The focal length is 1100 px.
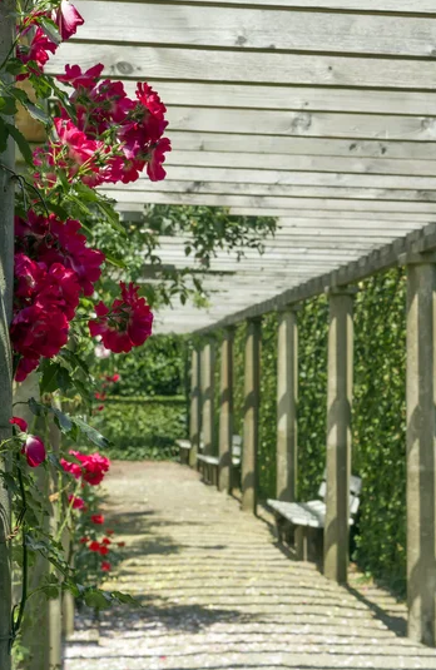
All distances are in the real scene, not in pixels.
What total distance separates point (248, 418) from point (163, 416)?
10219mm

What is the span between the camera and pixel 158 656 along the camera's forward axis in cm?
672

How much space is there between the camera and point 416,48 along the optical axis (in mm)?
3839

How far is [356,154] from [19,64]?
3.72 metres

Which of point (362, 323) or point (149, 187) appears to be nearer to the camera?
point (149, 187)

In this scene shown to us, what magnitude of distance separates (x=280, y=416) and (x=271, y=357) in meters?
3.05

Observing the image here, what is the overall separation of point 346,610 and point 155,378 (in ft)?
54.6

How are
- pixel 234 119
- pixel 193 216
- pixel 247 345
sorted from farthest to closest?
1. pixel 247 345
2. pixel 193 216
3. pixel 234 119

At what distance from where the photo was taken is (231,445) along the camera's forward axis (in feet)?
51.7

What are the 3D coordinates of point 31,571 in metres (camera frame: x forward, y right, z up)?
(3.82, -0.65, -0.82)

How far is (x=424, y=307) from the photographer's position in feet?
23.2

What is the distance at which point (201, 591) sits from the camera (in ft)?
29.1

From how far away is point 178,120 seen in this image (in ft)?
15.6

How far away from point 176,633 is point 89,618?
84cm

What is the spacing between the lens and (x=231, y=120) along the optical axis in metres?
4.77

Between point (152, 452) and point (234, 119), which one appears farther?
point (152, 452)

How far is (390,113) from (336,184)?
124 cm

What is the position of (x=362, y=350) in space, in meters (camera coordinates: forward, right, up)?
(10.03, 1.32, -0.14)

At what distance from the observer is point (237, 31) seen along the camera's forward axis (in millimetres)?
3773

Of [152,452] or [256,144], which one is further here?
[152,452]

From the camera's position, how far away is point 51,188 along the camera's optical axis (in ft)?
6.08

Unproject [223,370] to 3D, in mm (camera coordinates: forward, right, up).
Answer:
(16049, 83, -514)

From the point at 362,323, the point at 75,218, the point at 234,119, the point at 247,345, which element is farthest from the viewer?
the point at 247,345
